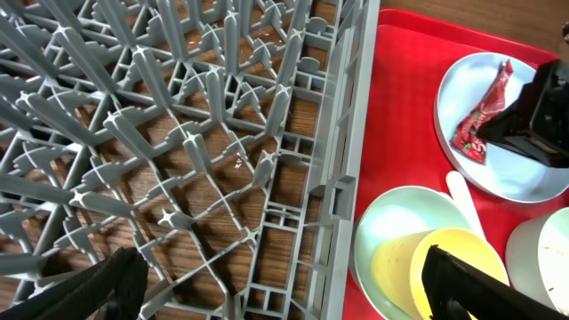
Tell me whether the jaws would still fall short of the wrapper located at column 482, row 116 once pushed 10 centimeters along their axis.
yes

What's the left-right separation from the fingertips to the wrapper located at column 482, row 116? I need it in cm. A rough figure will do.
22 to the right

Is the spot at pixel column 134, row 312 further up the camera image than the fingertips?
no

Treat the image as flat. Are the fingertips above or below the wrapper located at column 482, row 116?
below

